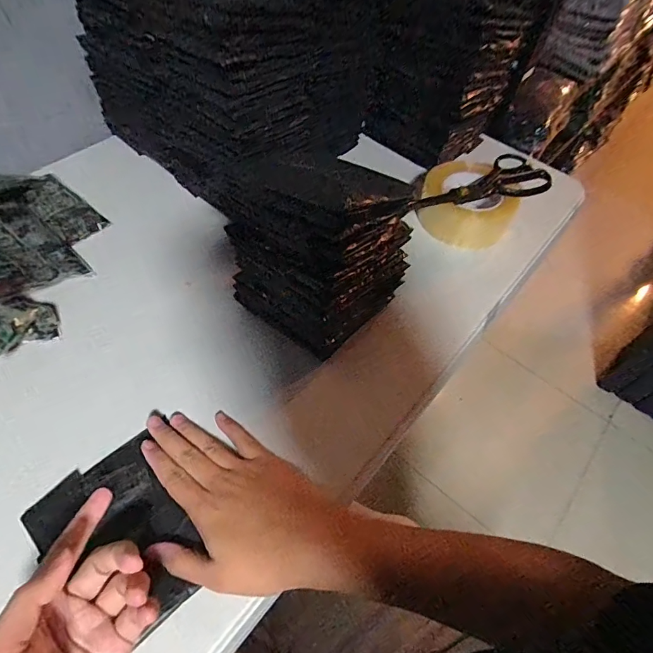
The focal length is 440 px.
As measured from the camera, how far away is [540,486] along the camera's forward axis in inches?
51.13

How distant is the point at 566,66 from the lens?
4.016 feet

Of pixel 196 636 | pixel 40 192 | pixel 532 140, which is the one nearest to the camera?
pixel 196 636

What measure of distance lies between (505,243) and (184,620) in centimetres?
60.8

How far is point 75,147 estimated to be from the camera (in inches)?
24.19

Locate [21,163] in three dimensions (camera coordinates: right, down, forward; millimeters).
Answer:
(-402, -215, 578)

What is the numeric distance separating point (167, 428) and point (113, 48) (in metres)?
0.47

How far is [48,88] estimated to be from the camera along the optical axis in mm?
564

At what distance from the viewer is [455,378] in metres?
1.33

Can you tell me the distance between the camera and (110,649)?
0.28 m

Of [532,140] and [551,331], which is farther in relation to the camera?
[551,331]

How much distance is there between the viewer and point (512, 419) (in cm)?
127.5

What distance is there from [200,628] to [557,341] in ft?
4.51

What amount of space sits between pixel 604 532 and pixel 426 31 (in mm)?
1366

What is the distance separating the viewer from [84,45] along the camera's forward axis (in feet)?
1.86

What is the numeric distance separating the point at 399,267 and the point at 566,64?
1.16 meters

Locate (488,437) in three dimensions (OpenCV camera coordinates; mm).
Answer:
(500, 343, 1332)

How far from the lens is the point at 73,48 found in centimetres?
56.2

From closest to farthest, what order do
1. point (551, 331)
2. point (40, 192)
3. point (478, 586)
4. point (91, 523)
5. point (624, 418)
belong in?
point (91, 523) < point (478, 586) < point (40, 192) < point (624, 418) < point (551, 331)

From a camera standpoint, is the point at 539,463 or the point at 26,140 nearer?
the point at 26,140

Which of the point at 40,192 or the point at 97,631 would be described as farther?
the point at 40,192

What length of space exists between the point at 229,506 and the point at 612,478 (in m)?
1.29

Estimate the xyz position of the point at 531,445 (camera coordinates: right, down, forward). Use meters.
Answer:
(0.604, 0.353, 1.277)
